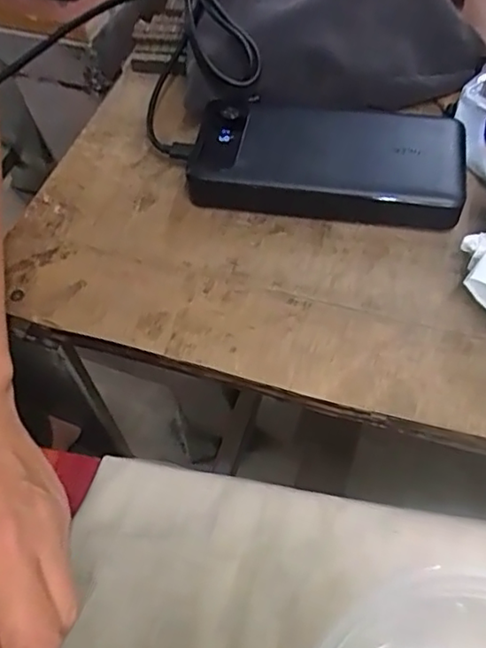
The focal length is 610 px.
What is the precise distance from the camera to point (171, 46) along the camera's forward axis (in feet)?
1.40

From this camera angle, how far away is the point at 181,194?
1.208 ft

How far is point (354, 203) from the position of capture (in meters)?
0.34

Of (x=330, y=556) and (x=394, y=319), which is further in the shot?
(x=394, y=319)

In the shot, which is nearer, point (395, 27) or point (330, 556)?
point (330, 556)

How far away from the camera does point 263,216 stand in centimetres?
35.5

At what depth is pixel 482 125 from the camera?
1.209ft

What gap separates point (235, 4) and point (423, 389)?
270 mm

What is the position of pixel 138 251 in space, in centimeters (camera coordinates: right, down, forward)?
(-5.9, -4.1, 34.7)

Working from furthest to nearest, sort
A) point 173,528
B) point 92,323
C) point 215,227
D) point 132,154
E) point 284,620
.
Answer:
point 132,154 > point 215,227 > point 92,323 > point 173,528 > point 284,620

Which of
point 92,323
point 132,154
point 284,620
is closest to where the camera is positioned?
point 284,620

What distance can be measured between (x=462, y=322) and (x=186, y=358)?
0.14 meters

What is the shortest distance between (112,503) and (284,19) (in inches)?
11.78

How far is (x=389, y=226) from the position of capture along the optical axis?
346 mm

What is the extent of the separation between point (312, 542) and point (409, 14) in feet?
1.08

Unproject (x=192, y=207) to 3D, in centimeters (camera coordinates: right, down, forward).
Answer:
(-3.0, -7.0, 36.3)

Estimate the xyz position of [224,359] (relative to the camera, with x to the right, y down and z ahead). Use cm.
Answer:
(-0.9, 1.8, 30.6)

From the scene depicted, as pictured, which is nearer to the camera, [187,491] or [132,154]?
[187,491]

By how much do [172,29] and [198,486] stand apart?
32.1 cm

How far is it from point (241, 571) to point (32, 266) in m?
0.20

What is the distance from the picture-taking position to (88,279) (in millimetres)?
338

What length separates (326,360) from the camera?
11.98 inches

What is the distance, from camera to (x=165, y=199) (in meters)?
0.37
